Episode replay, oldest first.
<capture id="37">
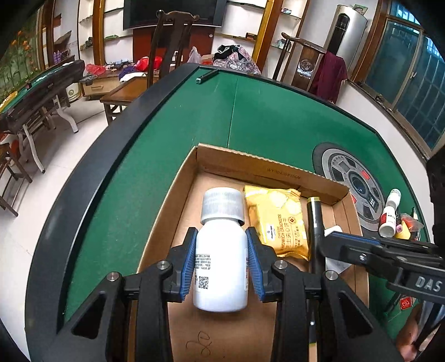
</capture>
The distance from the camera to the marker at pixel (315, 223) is 5 inches.
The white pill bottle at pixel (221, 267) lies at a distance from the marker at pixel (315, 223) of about 4 inches.
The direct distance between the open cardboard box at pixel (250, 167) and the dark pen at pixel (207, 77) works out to 14 inches.
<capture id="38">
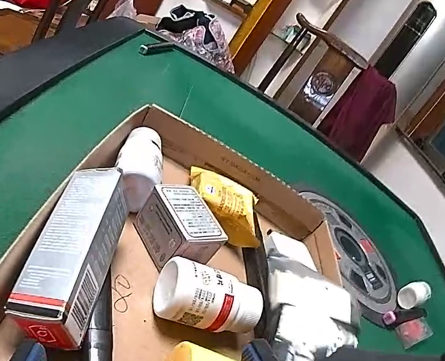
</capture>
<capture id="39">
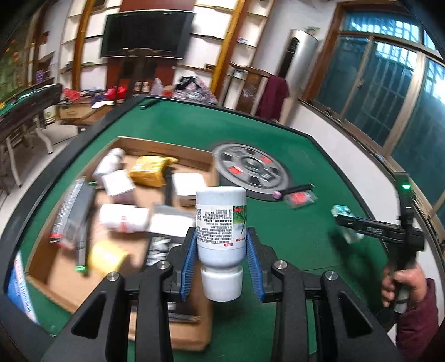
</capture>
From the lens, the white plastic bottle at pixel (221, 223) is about 4 inches away.
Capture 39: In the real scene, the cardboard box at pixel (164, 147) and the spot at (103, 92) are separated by 98 inches, point to point.
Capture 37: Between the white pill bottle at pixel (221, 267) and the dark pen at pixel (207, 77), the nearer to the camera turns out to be the white pill bottle.
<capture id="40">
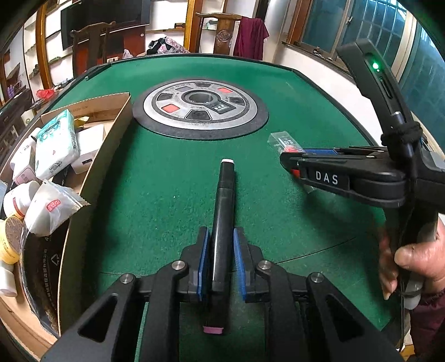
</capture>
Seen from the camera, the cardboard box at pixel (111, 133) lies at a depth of 6 inches.
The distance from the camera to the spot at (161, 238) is 5 inches.
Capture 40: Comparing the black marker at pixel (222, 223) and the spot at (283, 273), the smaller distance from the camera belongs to the spot at (283, 273).
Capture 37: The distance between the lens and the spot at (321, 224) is 5 inches.
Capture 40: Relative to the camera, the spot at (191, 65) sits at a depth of 16 inches.
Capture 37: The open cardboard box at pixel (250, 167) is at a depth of 7 inches.
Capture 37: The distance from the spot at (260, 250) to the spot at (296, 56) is 83 inches.
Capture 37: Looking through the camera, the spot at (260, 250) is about 4 inches away.
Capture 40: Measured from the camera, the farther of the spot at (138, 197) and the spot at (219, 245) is the spot at (138, 197).
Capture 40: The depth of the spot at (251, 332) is 3 inches.
